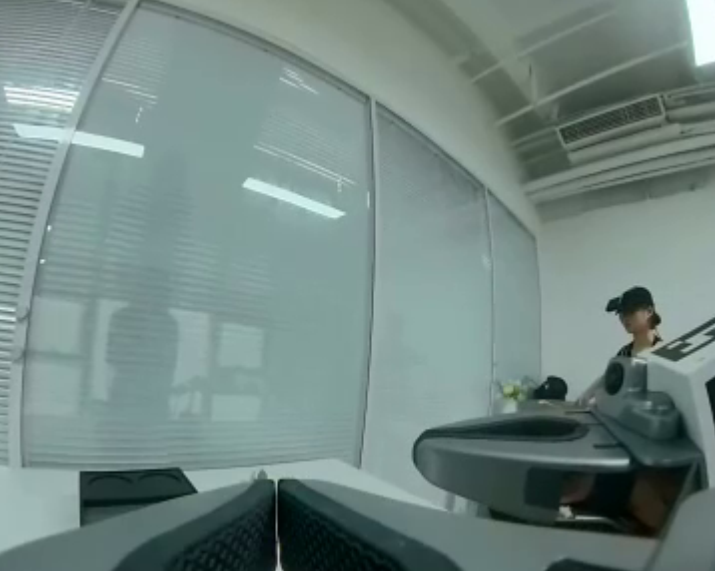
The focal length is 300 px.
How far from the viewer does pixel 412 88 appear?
177.2 cm

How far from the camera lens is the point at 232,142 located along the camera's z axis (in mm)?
864

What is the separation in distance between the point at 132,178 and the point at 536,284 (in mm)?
2958

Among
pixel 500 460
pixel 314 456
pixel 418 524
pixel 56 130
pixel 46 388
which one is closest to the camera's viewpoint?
pixel 418 524

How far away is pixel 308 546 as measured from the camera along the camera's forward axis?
71mm

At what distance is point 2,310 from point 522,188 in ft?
11.606

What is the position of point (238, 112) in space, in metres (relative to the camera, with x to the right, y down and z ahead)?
(-0.354, -0.585, 0.899)

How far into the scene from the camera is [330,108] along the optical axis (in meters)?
1.206

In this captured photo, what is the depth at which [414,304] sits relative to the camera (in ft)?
4.389

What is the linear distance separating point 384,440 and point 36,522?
1.111 meters

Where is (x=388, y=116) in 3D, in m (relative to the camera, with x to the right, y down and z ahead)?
(0.182, -0.836, 1.489)

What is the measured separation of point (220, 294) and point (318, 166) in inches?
24.00

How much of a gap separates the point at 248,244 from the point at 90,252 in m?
0.430

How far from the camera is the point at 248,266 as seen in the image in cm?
82.9

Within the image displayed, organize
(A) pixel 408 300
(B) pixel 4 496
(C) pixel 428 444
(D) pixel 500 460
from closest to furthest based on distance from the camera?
(D) pixel 500 460 → (C) pixel 428 444 → (B) pixel 4 496 → (A) pixel 408 300

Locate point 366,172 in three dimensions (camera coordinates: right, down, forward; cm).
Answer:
(4.8, -46.5, 126.9)

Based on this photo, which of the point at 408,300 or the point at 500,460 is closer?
the point at 500,460

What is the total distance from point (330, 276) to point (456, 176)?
4.086 feet

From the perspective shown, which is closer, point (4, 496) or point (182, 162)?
point (4, 496)

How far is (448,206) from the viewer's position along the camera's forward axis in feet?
5.597

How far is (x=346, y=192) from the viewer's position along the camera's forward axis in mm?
1163

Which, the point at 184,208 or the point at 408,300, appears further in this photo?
the point at 408,300

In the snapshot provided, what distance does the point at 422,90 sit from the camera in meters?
1.856
